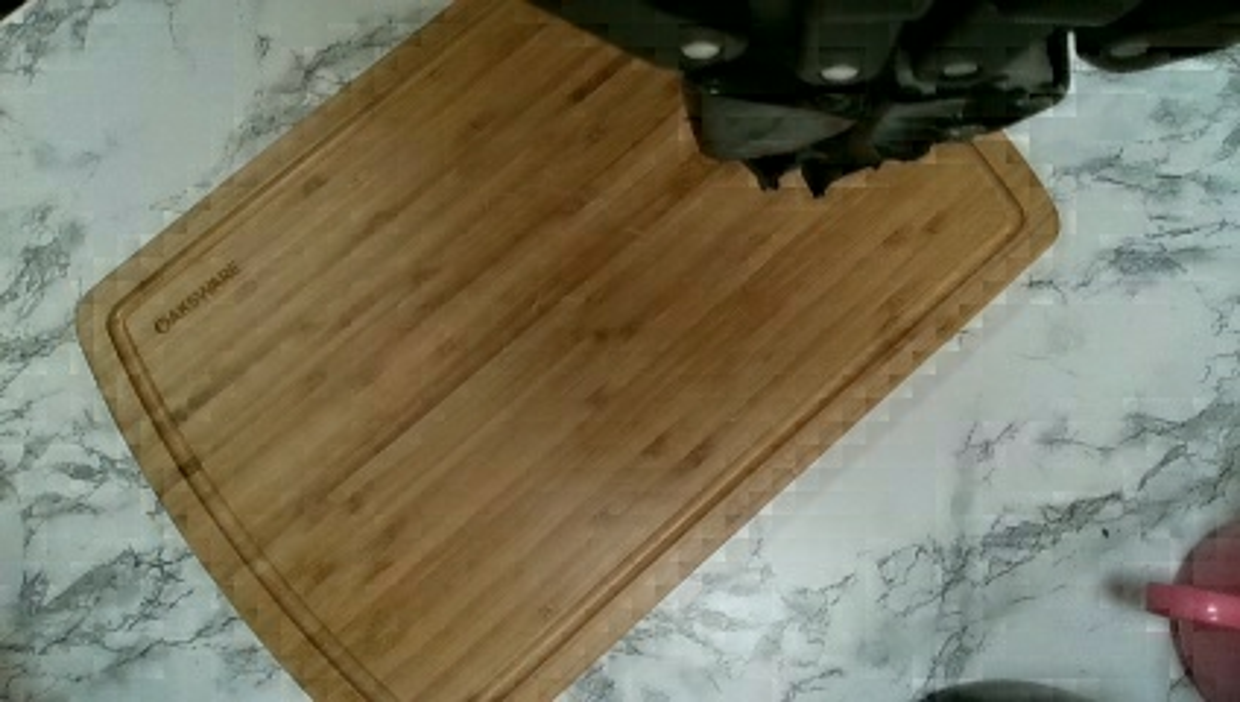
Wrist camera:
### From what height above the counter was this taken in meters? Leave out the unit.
0.426

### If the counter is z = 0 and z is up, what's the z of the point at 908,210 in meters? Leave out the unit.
0.016

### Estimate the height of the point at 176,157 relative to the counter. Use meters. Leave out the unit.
0.000

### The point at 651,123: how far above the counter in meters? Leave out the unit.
0.017

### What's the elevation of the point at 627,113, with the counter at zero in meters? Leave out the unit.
0.017

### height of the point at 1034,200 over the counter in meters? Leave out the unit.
0.018

